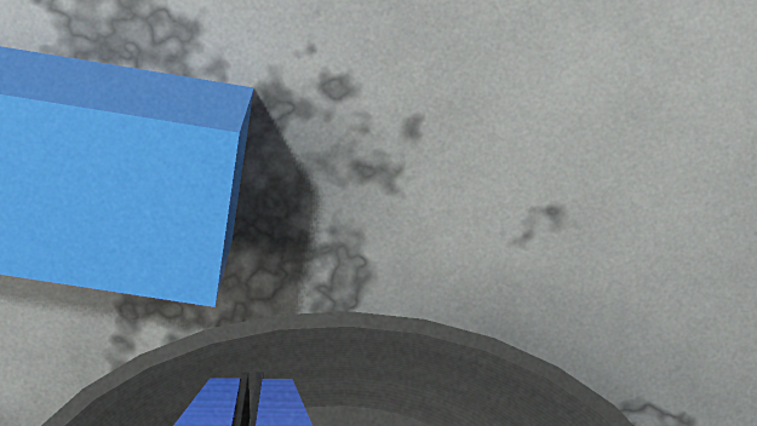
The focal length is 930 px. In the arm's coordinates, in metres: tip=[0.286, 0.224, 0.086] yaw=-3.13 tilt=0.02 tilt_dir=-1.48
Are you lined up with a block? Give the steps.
Block: pixel (32, 165)
Where the gripper would land: (283, 205)
Offset right in the image: about -0.038 m
Offset up in the image: about 0.017 m
Image right, in the arm's axes = (cos(yaw), sin(yaw)) = (cos(-3.13), sin(-3.13)) = (-1.000, -0.012)
Image up, in the arm's axes = (-sin(yaw), cos(yaw)) = (0.012, -1.000)
Move = offset right * image right + offset up * image up = -0.038 * (-1.000, -0.012) + 0.017 * (0.012, -1.000) = (0.038, -0.017) m
Target = tip + move = (0.286, 0.224) + (0.038, -0.017) = (0.324, 0.207) m
Distance to move = sqrt(0.038^2 + (-0.017)^2) = 0.042 m
Lined up (within 0.02 m)? 0.042 >= 0.02, so no
